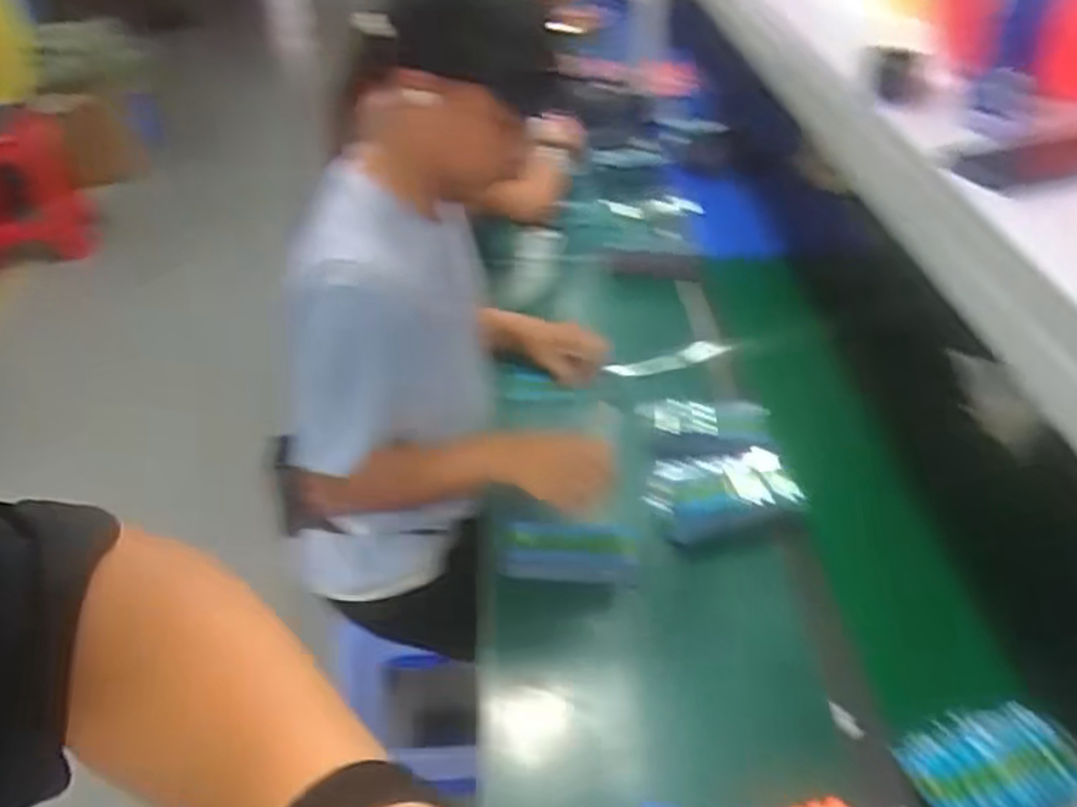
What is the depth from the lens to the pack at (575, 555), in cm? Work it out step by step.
Edge pixels: (499, 549), (632, 555)
Physical size across the view ≈ 16.2 cm
Apparent size = sqrt((632 - 499)^2 + (555 - 549)^2) = 133 px
Focal length ≈ 920 px
Distance = focal length * physical size / apparent size = 920 * 16.2 / 133 = 112.1 cm
